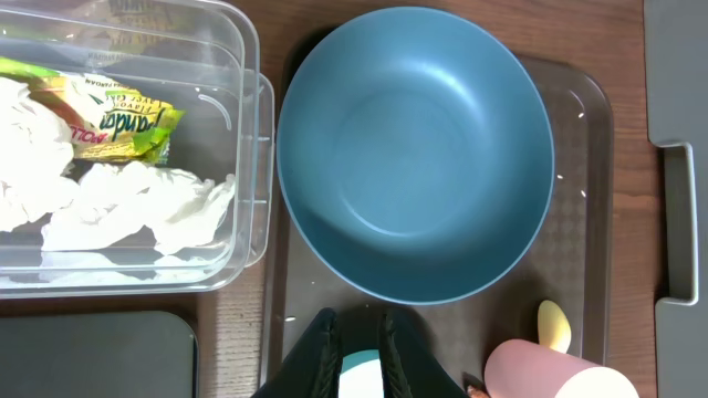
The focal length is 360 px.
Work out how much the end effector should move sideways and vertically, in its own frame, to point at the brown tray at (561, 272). Right by 18.7cm, down by 13.0cm.
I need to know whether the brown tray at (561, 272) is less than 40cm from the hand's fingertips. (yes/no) Yes.
